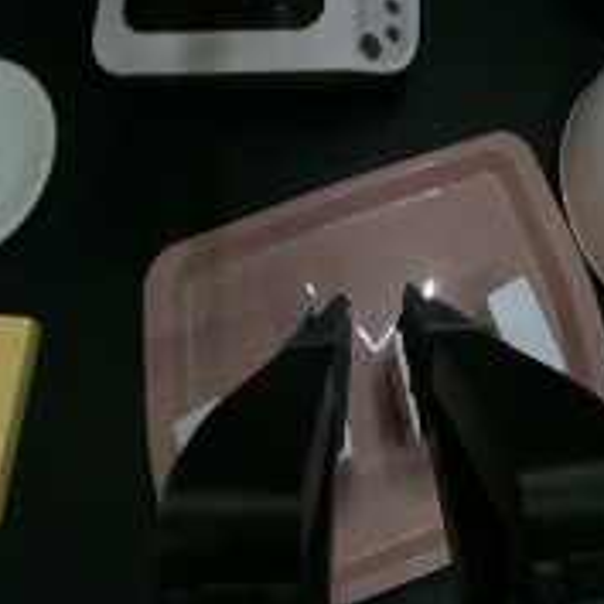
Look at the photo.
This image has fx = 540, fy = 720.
Judging from the image, how far is the surface at (x=100, y=438) from the surface at (x=240, y=571)?
Answer: 22.8 cm
Point to the pink plate, then give the depth in centimeters. Not visible? Then just say 'None'.
Answer: (x=387, y=516), 26.0 cm
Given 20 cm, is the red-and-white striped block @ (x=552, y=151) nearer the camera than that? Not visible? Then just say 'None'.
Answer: None
